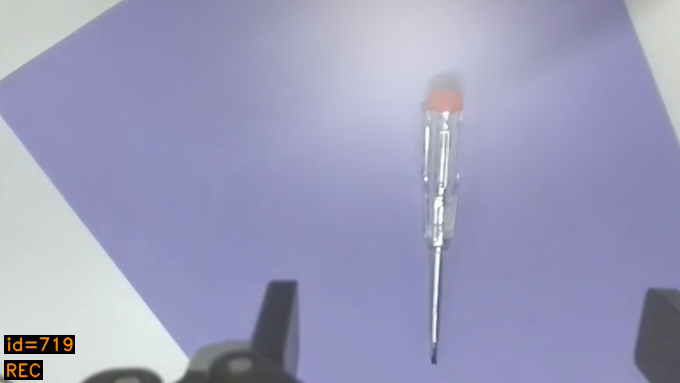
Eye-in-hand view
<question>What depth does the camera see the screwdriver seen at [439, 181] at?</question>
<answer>291 mm</answer>
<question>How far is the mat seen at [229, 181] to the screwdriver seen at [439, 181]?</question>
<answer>97 mm</answer>
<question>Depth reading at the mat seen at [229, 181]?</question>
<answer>295 mm</answer>
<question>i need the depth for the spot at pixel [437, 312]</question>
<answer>311 mm</answer>
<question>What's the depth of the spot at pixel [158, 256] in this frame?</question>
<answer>305 mm</answer>
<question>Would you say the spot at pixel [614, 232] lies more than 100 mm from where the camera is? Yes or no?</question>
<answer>Yes</answer>
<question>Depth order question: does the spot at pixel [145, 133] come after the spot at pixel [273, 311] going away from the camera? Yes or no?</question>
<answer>Yes</answer>
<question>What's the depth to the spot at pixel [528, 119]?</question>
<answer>287 mm</answer>
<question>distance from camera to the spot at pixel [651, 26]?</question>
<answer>276 mm</answer>
